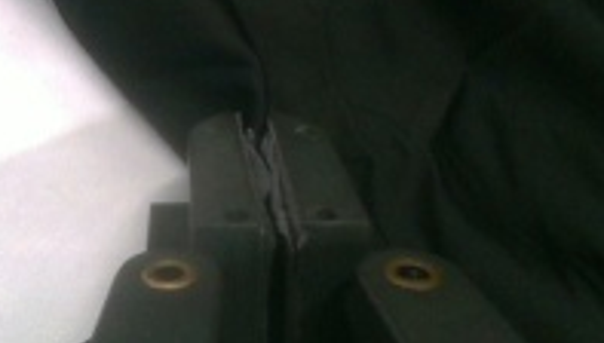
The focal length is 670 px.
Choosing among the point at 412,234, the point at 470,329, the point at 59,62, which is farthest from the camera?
the point at 412,234

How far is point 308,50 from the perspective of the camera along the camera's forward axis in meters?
0.126

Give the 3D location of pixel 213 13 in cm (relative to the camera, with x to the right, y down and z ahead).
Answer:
(-1.3, -2.3, 9.7)

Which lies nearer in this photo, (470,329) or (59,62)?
(470,329)

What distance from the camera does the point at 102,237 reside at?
0.105 metres

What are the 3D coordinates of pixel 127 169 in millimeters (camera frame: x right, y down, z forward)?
(-30, 0, 110)

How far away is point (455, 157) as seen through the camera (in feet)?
0.469

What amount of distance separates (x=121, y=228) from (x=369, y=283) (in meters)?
0.051

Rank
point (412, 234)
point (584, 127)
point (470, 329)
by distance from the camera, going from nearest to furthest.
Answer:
1. point (470, 329)
2. point (412, 234)
3. point (584, 127)

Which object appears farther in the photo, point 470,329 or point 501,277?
point 501,277

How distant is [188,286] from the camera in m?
0.069

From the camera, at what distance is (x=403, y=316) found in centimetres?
6.7

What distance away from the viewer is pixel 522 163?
0.494ft

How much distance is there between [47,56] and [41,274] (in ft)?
0.120

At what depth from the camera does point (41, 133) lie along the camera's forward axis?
105mm

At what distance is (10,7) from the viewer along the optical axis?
0.107 metres

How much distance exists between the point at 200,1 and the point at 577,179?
9.8 cm

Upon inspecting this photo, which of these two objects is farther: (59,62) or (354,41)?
(354,41)

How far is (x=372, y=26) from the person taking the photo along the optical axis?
0.474ft

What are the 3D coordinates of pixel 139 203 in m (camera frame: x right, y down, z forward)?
(-0.027, 0.005, 0.110)

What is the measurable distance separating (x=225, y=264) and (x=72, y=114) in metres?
0.048

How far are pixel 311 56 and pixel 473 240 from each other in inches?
1.83

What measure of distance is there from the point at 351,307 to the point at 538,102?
0.352 feet
